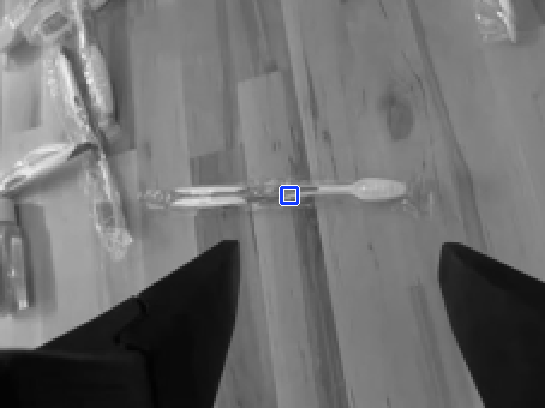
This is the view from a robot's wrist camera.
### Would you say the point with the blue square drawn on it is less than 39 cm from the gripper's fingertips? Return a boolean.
True

